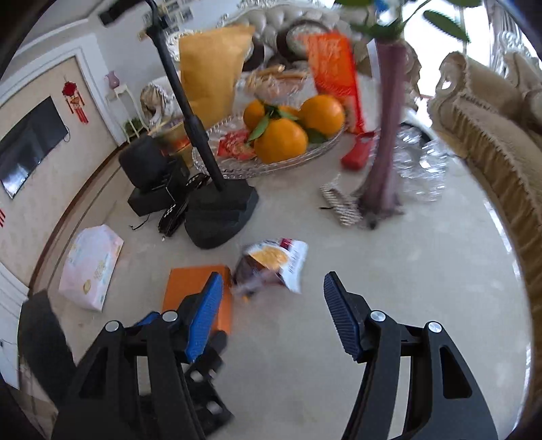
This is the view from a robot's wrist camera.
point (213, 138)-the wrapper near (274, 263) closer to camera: The wrapper near (274, 263)
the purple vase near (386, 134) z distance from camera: 16.2 cm
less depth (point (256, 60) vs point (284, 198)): Point (284, 198)
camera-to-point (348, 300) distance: 8.5 cm
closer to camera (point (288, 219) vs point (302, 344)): Point (302, 344)
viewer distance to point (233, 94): 49.1 cm
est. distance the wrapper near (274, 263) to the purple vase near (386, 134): 15.7 cm
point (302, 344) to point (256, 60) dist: 152.7 cm
